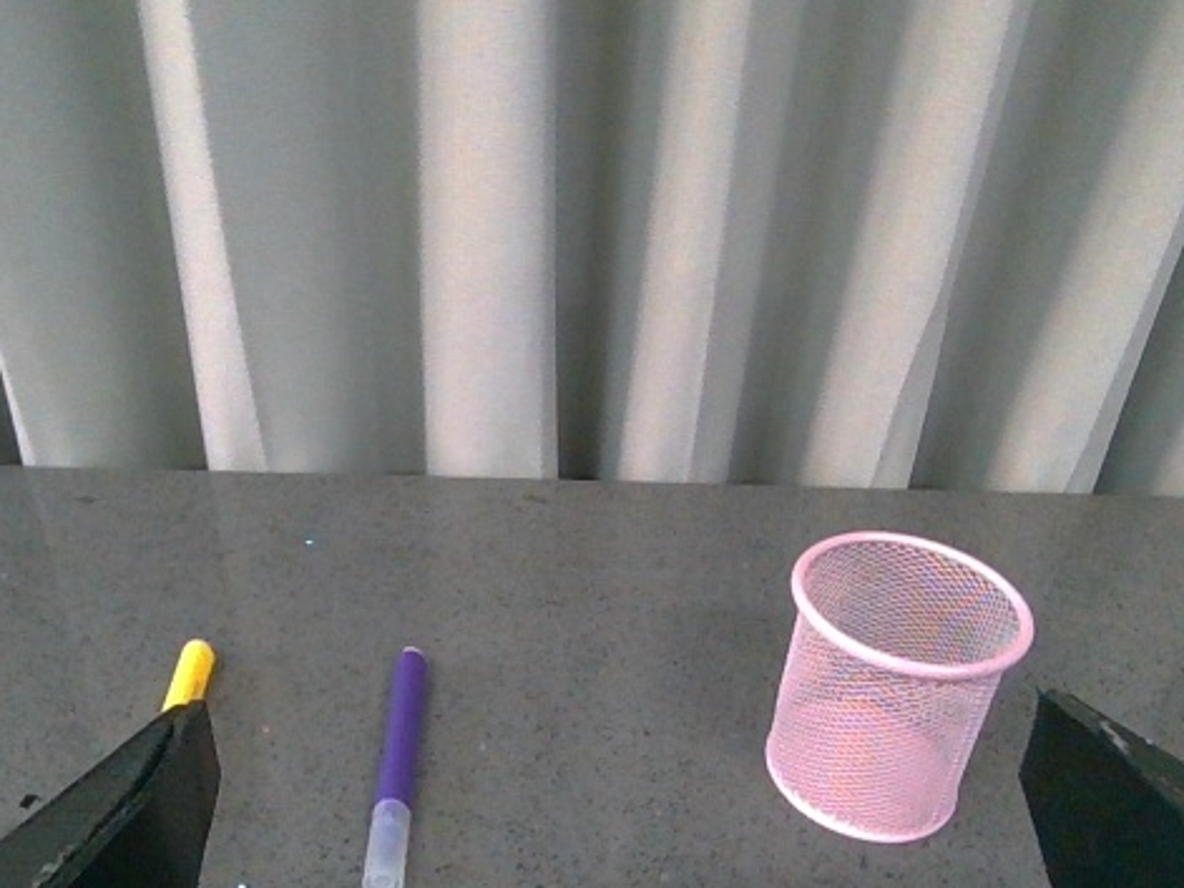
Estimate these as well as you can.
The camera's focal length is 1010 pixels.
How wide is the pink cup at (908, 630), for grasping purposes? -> roughly 74 millimetres
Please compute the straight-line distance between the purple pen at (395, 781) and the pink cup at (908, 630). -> roughly 227 millimetres
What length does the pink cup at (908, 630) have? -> roughly 125 millimetres
